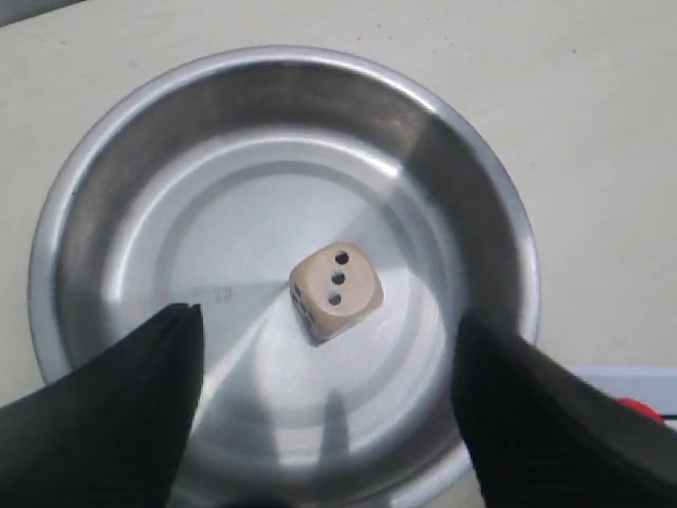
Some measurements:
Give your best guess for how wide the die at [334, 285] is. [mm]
About 37 mm
